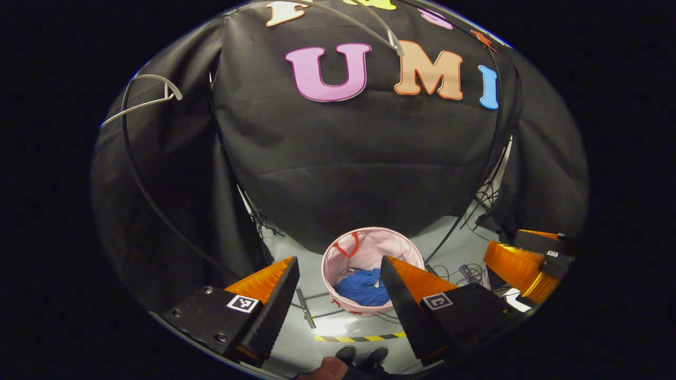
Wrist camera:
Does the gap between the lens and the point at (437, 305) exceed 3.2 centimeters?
Yep
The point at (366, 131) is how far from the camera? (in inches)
23.6 inches
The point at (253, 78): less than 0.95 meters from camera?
Yep
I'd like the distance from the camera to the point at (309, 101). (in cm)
51.7 centimeters
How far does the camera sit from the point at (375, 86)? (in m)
0.483 meters
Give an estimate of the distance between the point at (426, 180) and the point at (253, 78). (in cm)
88.8 centimeters
